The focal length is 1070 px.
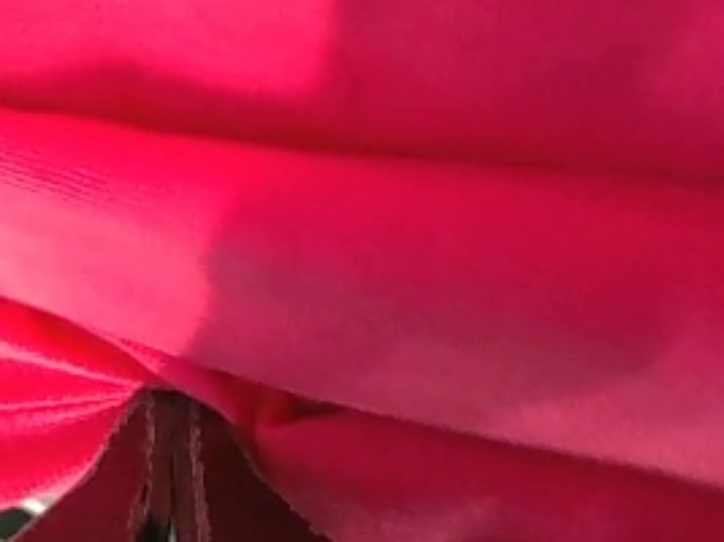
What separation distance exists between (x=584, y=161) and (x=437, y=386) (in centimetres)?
2.9

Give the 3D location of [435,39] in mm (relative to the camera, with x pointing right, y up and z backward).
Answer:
(6, 19, -91)

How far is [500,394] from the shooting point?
0.356 ft

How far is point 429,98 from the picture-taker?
9.6 centimetres

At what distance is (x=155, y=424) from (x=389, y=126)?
48 millimetres

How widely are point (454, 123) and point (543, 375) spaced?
2.6 centimetres

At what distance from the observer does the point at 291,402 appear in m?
0.13

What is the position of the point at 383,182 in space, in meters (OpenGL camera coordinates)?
(0.002, 0.008, -0.101)

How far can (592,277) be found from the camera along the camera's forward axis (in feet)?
0.31

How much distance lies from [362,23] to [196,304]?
0.04 meters

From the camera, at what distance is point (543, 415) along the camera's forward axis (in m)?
0.11

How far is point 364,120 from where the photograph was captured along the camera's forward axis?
100 mm

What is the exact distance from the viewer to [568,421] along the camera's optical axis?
10.8 cm

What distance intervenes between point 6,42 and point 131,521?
0.173 feet

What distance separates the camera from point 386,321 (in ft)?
0.35

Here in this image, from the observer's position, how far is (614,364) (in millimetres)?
100

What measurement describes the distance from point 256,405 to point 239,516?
0.115 ft

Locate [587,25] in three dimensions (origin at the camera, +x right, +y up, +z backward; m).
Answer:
(0.017, 0.019, -0.086)
